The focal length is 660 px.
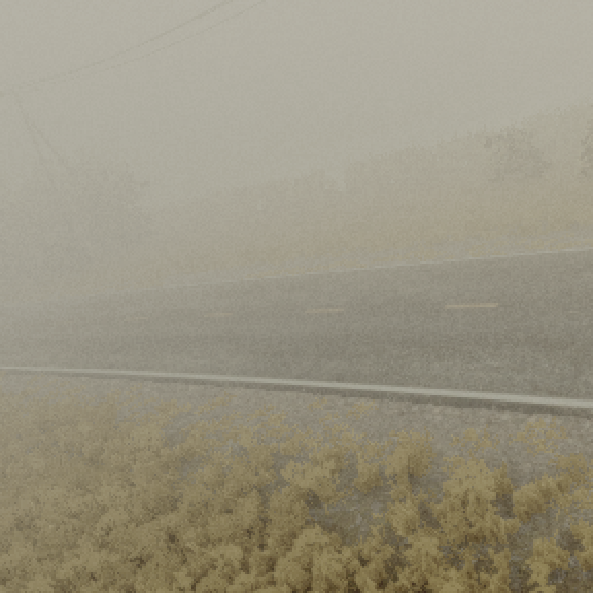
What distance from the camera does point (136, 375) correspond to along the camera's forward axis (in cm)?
2034

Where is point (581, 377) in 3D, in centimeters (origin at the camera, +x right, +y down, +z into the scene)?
(503, 143, 1103)

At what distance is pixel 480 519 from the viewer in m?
8.50

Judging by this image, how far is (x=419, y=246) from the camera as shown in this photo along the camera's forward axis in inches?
897

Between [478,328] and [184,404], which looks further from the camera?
[184,404]

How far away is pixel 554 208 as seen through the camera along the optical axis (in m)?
21.0

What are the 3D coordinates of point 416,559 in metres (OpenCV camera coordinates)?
(1.65, 3.54, 8.63)

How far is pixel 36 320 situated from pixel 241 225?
13.1 m

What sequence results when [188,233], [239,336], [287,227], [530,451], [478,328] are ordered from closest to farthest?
[530,451] < [478,328] < [239,336] < [287,227] < [188,233]

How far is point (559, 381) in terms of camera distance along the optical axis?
36.7 ft

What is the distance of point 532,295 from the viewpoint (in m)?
14.9

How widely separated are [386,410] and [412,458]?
260 centimetres

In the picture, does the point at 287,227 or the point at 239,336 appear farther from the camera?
the point at 287,227

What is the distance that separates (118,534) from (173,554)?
5.51 feet

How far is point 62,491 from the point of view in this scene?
13.9 m

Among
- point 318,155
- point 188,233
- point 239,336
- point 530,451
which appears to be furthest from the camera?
point 318,155

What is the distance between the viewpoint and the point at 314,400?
1456cm

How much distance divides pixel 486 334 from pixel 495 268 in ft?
14.2

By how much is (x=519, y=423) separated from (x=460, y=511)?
2.59 metres

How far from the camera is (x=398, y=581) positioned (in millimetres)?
8441

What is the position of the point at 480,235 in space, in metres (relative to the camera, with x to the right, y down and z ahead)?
(6.25, -2.02, 21.60)

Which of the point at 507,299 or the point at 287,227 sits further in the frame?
the point at 287,227
